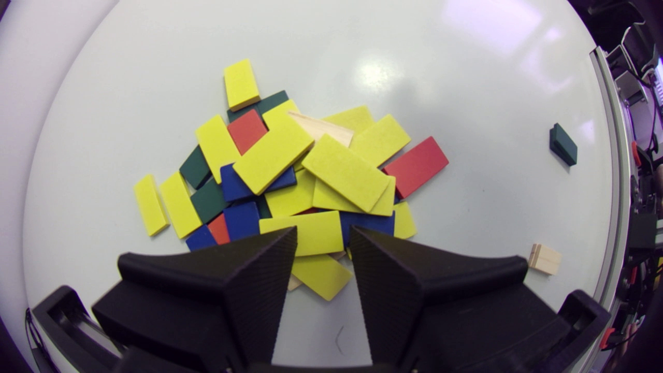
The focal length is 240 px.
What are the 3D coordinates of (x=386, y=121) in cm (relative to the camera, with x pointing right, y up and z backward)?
(3.9, 2.8, -13.4)

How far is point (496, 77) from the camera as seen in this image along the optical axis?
5.96 inches

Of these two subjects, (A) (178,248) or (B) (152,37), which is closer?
(A) (178,248)

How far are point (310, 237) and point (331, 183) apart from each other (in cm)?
3.0

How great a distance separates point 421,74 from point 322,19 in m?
0.092

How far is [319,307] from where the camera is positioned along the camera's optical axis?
0.123 metres

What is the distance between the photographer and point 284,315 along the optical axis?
0.401 feet

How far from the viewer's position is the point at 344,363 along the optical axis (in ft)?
0.370

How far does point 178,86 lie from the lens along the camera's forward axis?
16.1 cm

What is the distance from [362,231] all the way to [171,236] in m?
0.128

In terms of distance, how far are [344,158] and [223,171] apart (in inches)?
2.66

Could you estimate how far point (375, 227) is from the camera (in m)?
0.121

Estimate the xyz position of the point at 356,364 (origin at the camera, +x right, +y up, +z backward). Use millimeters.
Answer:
(22, -126, -112)

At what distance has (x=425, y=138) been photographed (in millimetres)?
142

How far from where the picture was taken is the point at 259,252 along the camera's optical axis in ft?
0.242

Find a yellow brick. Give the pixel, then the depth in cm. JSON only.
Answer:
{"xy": [311, 244], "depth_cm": 11.6}

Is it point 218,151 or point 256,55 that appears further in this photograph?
point 256,55

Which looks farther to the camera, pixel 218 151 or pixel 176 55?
pixel 176 55
